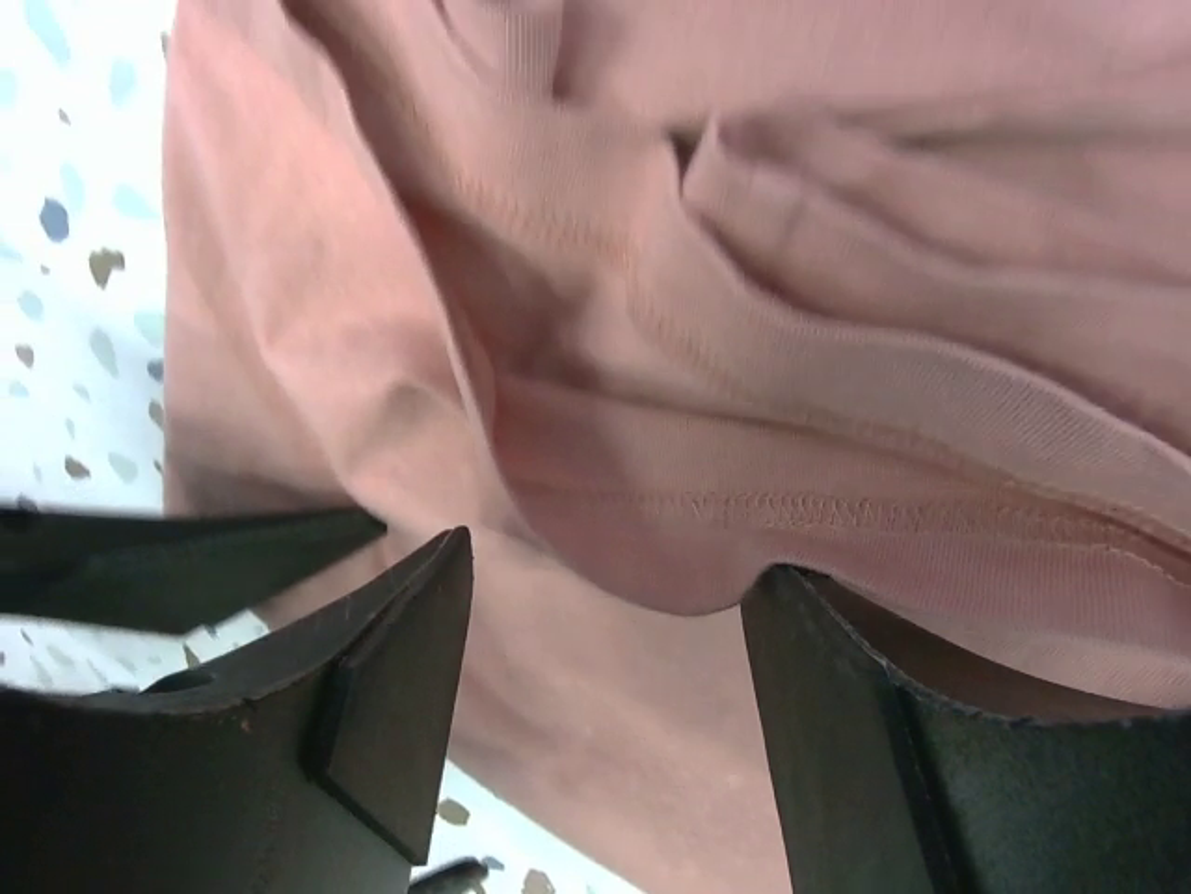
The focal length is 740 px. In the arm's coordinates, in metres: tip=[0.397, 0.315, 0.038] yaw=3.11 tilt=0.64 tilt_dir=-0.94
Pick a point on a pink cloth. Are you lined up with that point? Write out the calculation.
Pink cloth: pixel (676, 297)
Spot straight below the gripper: (603, 546)
Gap right in the image ≈ 0.015 m
Gap up in the image ≈ 0.052 m
Image right, in the arm's axes = (cos(yaw), sin(yaw)) = (cos(3.11), sin(3.11)) = (-1.000, 0.032)
Image up, in the arm's axes = (-sin(yaw), cos(yaw)) = (-0.032, -1.000)
Move = gap right × image right + gap up × image up = 0.015 × (-1.000, 0.032) + 0.052 × (-0.032, -1.000) = (-0.017, -0.052) m
Goal = tip + move = (0.397, 0.315) + (-0.017, -0.052) = (0.380, 0.263) m
Length of the move = √((-0.017)² + (-0.052)²) = 0.055 m
Lined up (within 0.02 m)? 0.055 ≥ 0.02, so no
